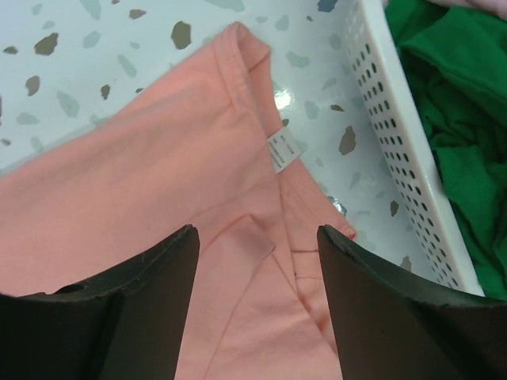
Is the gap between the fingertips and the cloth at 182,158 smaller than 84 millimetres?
no

